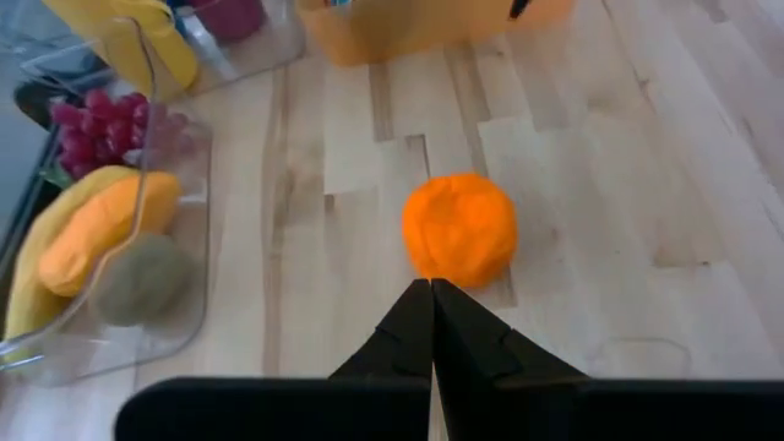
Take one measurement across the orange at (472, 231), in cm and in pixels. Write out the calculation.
True size ≈ 6.7 cm
Edge pixels: (402, 231), (517, 231)
Apparent size = 517 - 402 = 115 px
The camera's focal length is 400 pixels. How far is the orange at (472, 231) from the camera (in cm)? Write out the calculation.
Distance = focal length * true size / apparent size = 400 * 6.7 / 115 = 23.3 cm
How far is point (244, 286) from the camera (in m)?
0.30
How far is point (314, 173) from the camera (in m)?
0.34
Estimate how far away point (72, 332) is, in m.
0.30
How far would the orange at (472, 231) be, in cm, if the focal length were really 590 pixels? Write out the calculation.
Distance = focal length * true size / apparent size = 590 * 6.7 / 115 = 34.4 cm
